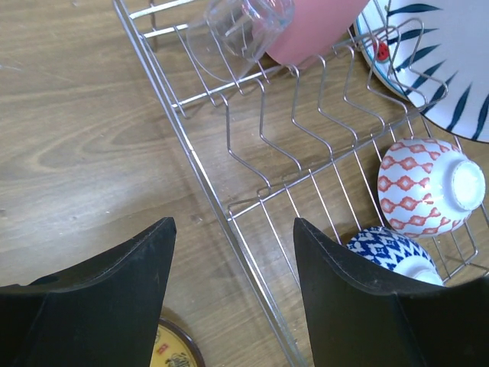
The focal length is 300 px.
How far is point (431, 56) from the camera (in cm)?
34.7
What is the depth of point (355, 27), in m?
0.345
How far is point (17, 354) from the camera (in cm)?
5.2
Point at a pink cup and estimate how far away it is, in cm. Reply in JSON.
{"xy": [319, 22], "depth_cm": 23.4}
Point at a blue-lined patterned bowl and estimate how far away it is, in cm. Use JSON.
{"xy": [383, 246], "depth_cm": 28.2}
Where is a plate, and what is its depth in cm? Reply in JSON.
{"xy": [451, 53], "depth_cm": 33.6}
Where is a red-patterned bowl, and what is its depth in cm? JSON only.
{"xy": [430, 186], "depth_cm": 28.4}
